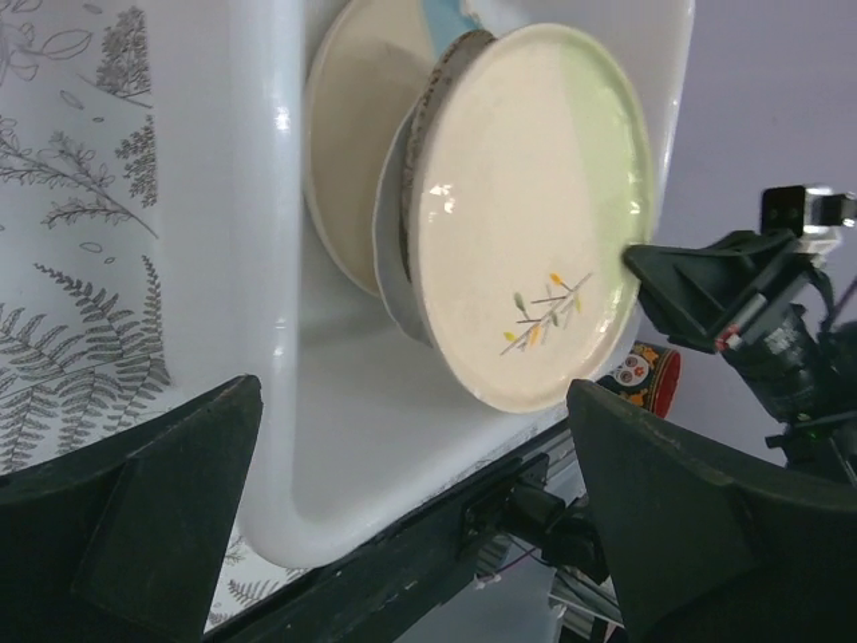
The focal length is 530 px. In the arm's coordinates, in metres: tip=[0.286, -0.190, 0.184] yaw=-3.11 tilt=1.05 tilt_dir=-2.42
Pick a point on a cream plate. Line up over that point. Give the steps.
Cream plate: pixel (533, 186)
Where the gripper would land: (135, 303)
Offset right in the picture ≈ 0.163 m
Offset up in the picture ≈ 0.051 m
Picture right, in the arm's axes = (cos(yaw), sin(yaw)) = (cos(-3.11), sin(-3.11)) = (-1.000, -0.032)
Picture up, in the arm's axes = (-sin(yaw), cos(yaw)) = (0.032, -1.000)
Move = offset right * picture right + offset up * picture up = 0.163 * (-1.000, -0.032) + 0.051 * (0.032, -1.000) = (-0.161, -0.056) m
Goal = tip + move = (0.286, -0.190) + (-0.161, -0.056) = (0.125, -0.246) m
Length of the move = sqrt((-0.161)^2 + (-0.056)^2) = 0.170 m
Lined up before the move (within 0.02 m)? 0.170 >= 0.02, so no
